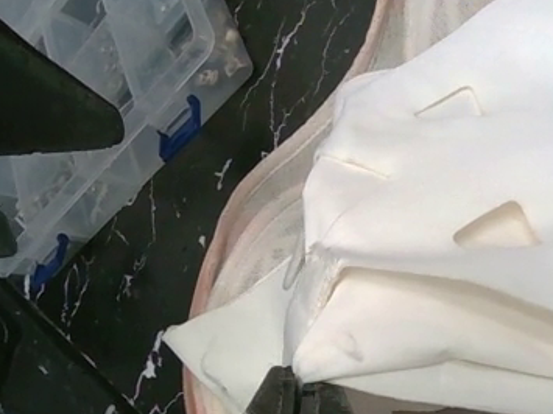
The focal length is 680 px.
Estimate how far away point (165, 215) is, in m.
0.361
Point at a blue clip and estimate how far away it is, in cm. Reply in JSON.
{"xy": [173, 142], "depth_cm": 31.4}
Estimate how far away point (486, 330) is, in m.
0.129
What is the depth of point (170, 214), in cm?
35.9
